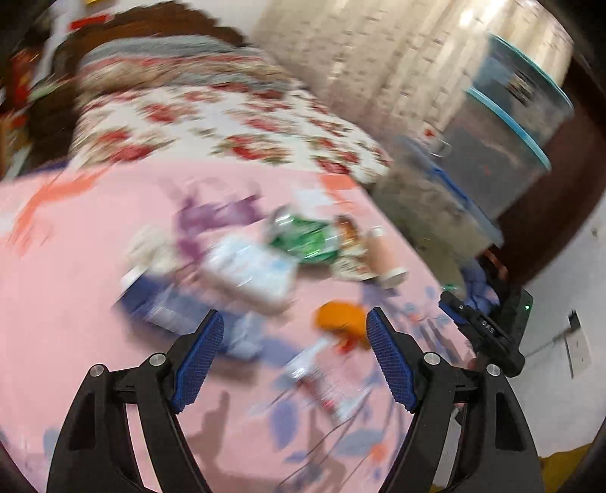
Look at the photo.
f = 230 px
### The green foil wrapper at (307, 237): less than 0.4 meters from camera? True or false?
true

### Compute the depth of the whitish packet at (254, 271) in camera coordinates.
Approximately 23.4 centimeters.

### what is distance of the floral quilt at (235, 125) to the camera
74.1 centimeters or so.

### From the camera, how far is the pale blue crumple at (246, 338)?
It's 16.6 centimeters away.

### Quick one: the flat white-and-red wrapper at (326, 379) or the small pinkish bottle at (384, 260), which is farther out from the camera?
The small pinkish bottle is further away.

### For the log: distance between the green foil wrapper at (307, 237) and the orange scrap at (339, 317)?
Around 11.1 centimeters, point to point.

